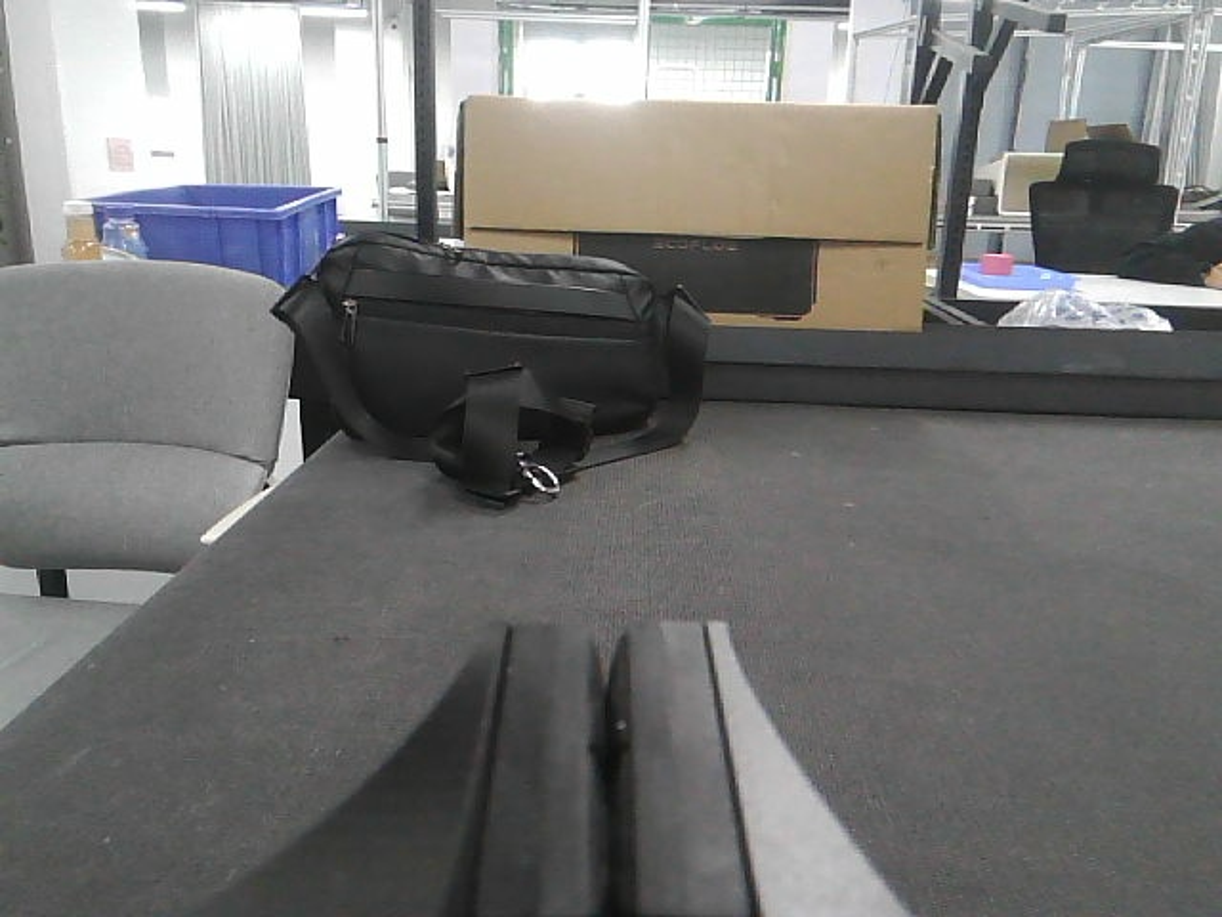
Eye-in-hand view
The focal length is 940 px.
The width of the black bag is 333 mm.
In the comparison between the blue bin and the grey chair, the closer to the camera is the grey chair.
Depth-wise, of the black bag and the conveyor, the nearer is the conveyor.
